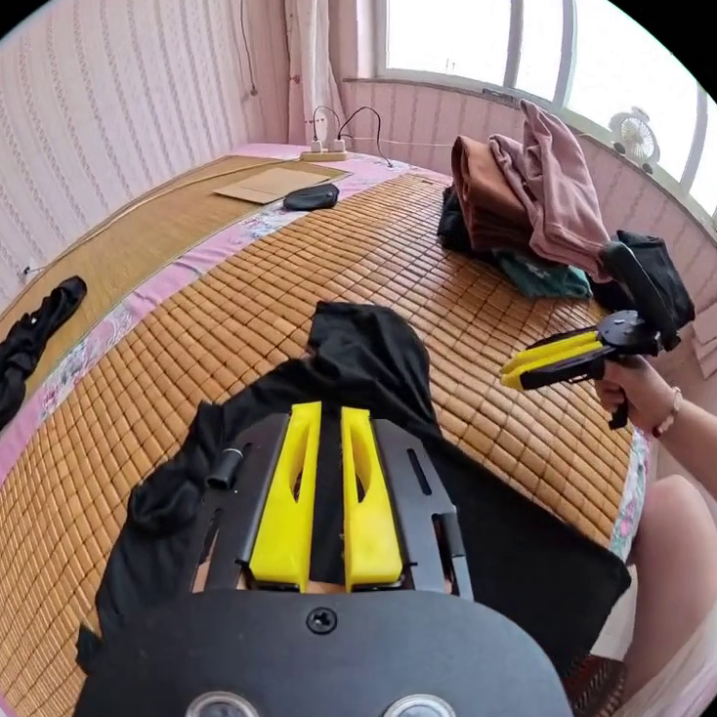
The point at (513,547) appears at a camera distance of 250 mm.
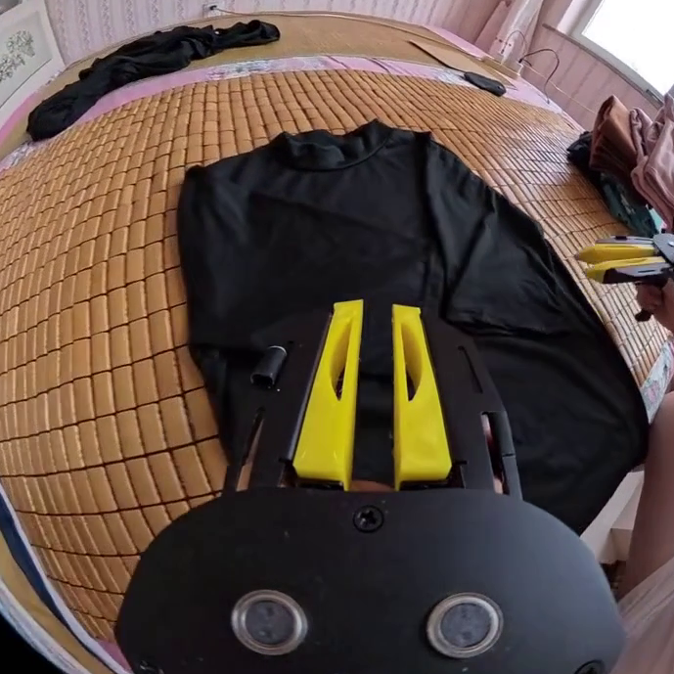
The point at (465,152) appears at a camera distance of 394 mm.
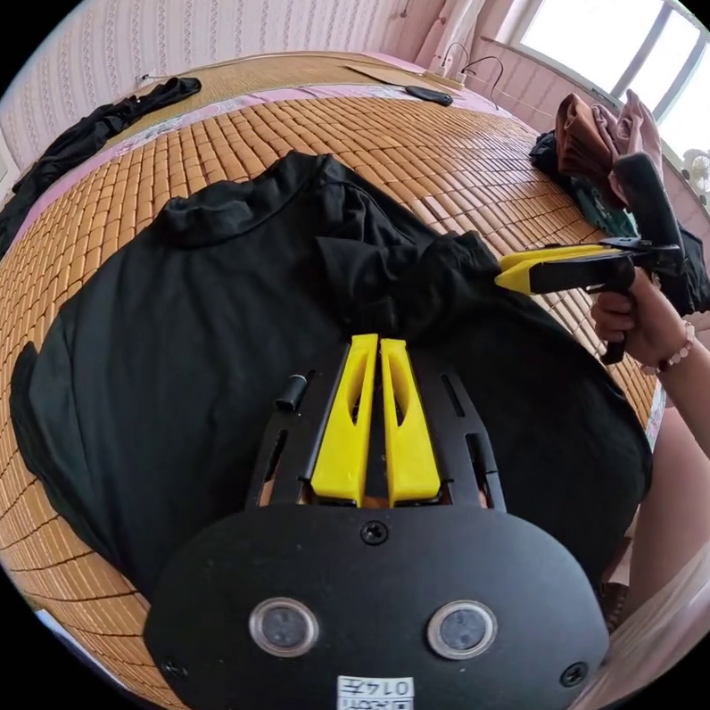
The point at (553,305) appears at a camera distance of 237 mm.
